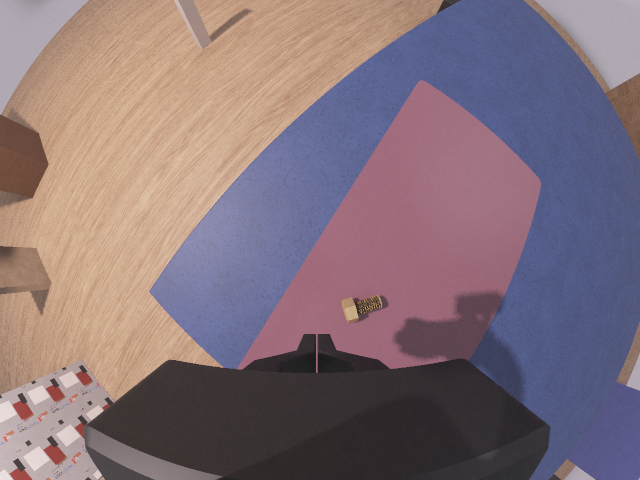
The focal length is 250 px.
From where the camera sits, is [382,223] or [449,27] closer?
[382,223]

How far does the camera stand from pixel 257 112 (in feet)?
3.483

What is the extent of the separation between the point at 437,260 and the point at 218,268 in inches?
10.53

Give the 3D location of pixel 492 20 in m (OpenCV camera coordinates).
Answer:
(0.411, -0.523, 0.329)

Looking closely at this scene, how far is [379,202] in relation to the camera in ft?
0.954

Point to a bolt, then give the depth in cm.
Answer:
(359, 307), 26.5 cm

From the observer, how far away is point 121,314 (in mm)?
983

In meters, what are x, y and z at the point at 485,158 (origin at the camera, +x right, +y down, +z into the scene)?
(0.244, -0.120, 0.301)

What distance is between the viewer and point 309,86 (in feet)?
3.537

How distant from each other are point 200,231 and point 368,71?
0.318 m

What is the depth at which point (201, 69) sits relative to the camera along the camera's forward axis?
3.504 ft

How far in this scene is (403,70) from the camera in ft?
0.999

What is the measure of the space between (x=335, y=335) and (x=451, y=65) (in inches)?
17.89

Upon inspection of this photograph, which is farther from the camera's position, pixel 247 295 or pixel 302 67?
pixel 302 67

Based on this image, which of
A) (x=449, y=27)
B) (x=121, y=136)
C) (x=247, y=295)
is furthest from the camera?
(x=121, y=136)

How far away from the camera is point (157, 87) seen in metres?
1.055

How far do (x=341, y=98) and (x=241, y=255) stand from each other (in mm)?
239

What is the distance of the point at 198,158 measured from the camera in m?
1.040
